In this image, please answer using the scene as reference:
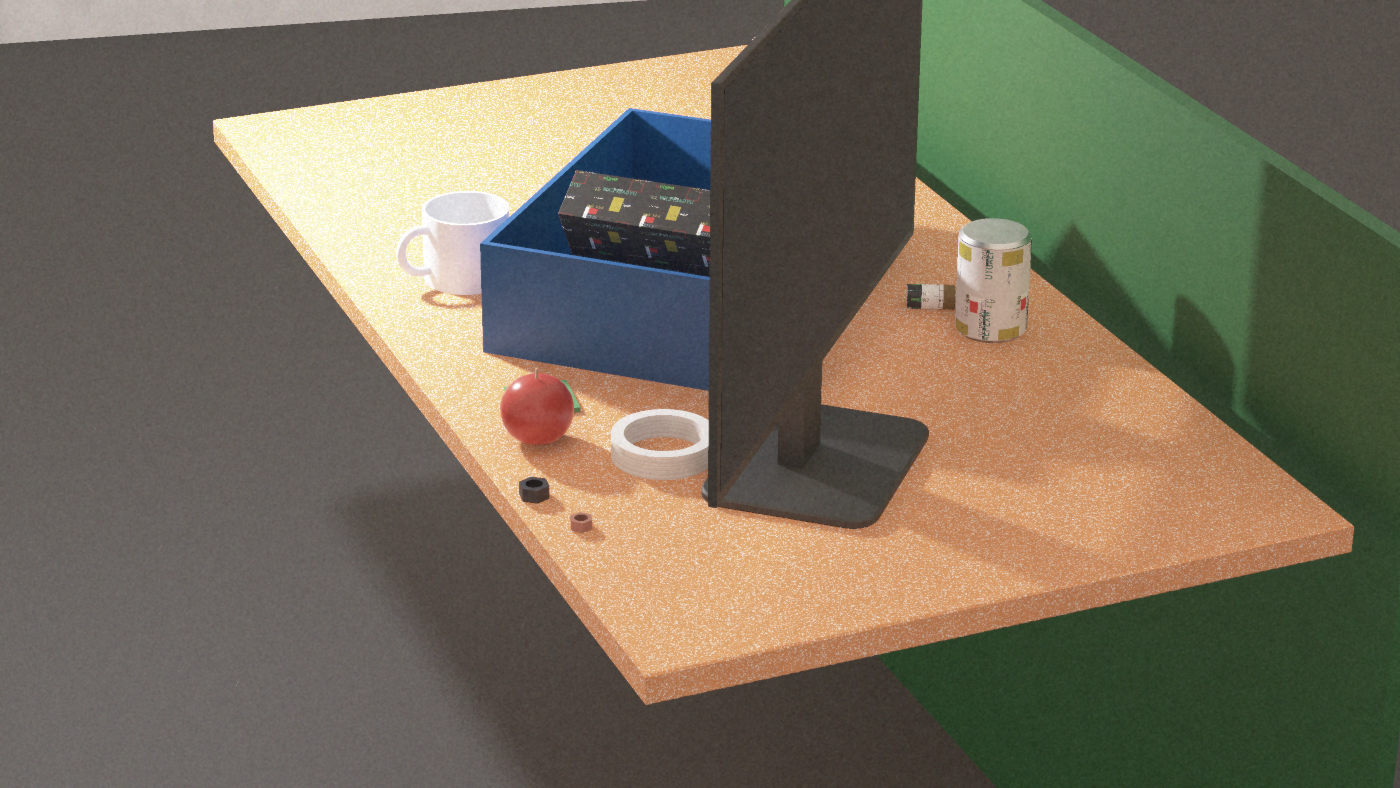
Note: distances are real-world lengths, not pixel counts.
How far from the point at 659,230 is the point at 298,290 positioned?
6.796 ft

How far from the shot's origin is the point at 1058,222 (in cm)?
348.5

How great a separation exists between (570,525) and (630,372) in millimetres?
314

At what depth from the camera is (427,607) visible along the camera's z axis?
4259 millimetres

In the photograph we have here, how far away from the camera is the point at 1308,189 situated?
9.871 ft

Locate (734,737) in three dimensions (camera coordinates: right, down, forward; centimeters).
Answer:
(4.3, 42.5, 397.7)

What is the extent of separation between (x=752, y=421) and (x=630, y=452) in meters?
0.25

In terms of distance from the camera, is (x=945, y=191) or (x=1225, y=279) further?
(x=945, y=191)

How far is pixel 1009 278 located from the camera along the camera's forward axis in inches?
127.84

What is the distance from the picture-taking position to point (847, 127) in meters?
2.94

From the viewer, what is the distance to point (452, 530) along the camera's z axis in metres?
4.45

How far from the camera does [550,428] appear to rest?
3040mm

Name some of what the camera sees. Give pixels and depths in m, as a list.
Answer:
- nut (581, 522): 2.912 m

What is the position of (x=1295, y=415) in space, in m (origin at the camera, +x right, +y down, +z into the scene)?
(0.573, 0.021, 3.098)

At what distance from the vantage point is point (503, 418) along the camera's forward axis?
3.05 metres

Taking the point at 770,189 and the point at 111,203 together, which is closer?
the point at 770,189

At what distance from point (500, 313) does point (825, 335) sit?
40.5cm

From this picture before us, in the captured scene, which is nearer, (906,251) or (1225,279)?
(1225,279)
